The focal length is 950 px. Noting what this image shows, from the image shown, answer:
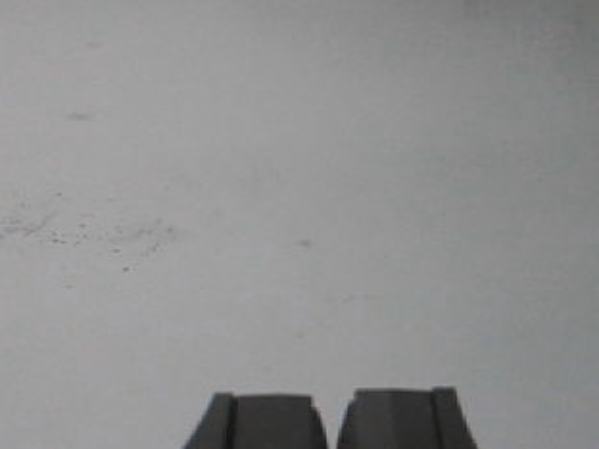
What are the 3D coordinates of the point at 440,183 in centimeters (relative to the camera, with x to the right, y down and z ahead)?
(28.9, -8.3, 192.4)

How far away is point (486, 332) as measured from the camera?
4.965 ft

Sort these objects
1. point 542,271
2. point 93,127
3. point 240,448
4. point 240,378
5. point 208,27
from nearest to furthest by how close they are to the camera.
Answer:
point 240,448, point 240,378, point 542,271, point 93,127, point 208,27

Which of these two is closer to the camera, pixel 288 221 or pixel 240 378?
pixel 240 378

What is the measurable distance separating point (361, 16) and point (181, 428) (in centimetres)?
172.0

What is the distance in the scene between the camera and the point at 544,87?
232.5 cm

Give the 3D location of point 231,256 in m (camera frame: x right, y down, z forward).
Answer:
(-0.121, 0.058, 1.694)

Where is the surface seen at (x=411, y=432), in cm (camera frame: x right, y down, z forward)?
(1.5, 2.8, 12.8)

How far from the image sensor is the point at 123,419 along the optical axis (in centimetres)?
134.7

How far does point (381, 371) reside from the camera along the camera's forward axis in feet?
4.706

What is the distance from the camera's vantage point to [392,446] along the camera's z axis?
4.91 inches

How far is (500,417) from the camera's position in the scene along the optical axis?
135.3cm

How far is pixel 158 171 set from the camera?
6.413 ft

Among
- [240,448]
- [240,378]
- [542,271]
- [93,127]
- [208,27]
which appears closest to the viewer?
[240,448]

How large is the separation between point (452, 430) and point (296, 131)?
6.544 feet

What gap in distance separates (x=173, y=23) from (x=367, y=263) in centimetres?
127.1

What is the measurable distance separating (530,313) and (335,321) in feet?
1.072

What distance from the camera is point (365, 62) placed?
245.7cm

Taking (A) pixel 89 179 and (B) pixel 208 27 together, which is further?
(B) pixel 208 27

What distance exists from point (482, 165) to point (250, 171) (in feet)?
1.604

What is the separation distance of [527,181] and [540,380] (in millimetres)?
619

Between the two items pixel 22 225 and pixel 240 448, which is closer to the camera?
pixel 240 448

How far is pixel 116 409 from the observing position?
136.3 cm
